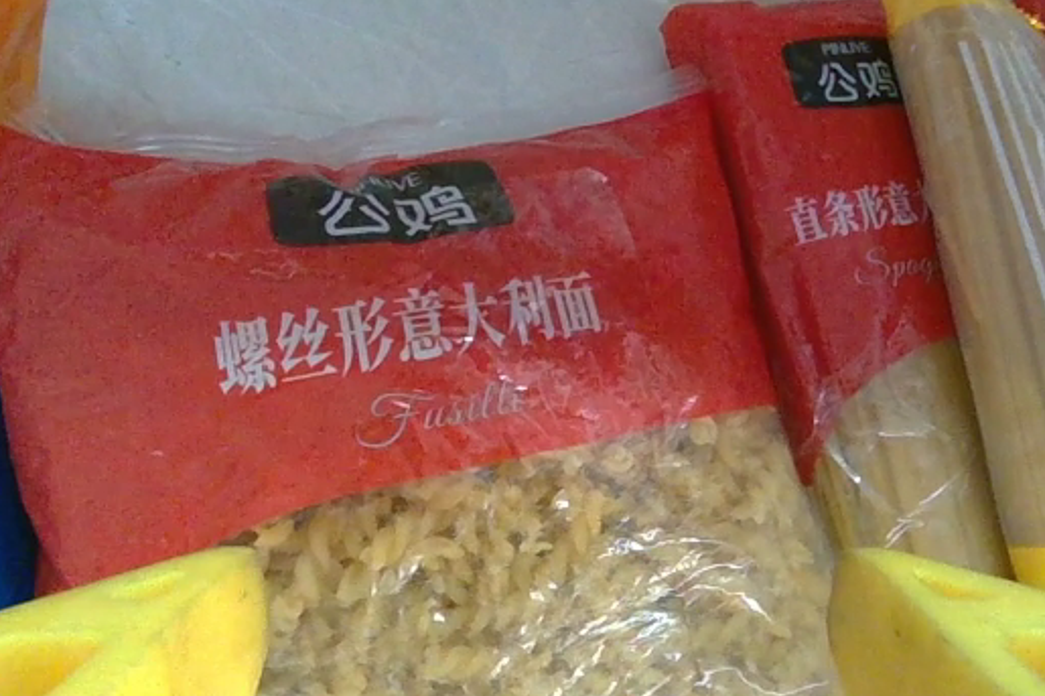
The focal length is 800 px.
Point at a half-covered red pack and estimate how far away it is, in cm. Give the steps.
Position in the image: (822, 165)
Edge pixels: (761, 308), (939, 267)
Span in the image = sqrt((939 - 761)^2 + (308 - 267)^2) = 183 px
Actual span: about 4.6 cm
Distance from the camera = focal length * actual span / span in the image = 800 * 4.6 / 183 = 20.1 cm
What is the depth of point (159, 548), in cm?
13.7
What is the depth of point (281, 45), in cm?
21.6
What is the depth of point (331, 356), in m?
0.147
